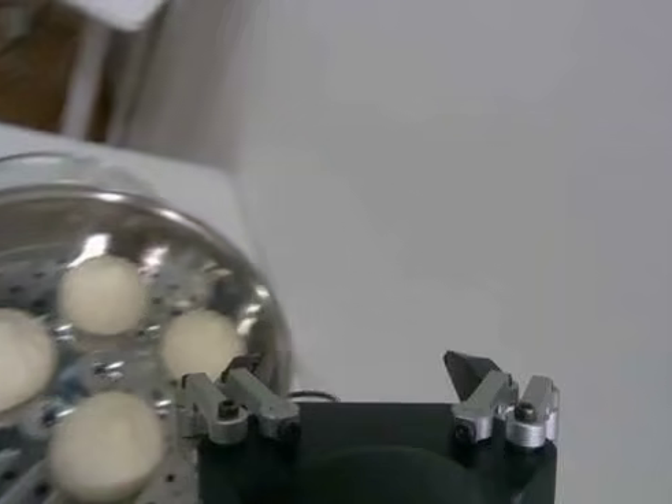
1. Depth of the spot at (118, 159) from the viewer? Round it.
78 centimeters
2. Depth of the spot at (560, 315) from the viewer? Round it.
38 centimeters
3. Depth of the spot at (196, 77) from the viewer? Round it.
122 centimeters
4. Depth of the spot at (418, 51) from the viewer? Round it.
55 centimeters
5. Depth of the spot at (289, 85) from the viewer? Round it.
81 centimeters
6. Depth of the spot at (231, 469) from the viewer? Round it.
13 centimeters
